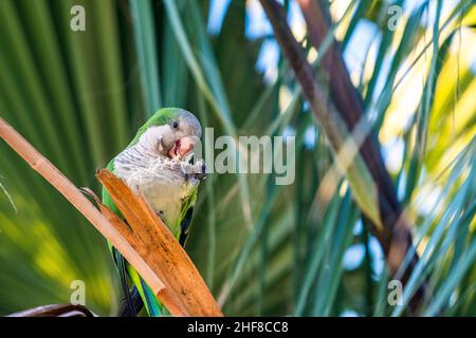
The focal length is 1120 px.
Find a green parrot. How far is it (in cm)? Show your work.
Pixel: (160, 188)
Endpoints: (134, 315), (172, 108)
Size in the image = sqrt((172 - 134)^2 + (315 - 108)^2) = 210 px
Actual size: about 20.0 cm
Distance = focal length * actual size / size in the image = 1120 * 20.0 / 210 = 106.7 cm
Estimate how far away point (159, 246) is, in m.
0.902
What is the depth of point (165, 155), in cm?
108.2
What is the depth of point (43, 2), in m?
1.100
